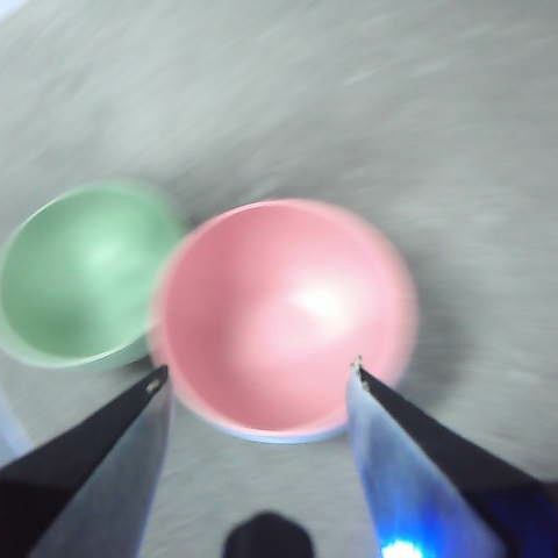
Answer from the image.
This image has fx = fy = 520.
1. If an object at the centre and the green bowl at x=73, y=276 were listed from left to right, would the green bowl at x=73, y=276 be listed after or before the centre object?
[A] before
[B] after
A
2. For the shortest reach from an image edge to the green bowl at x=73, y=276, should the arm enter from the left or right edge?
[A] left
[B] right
A
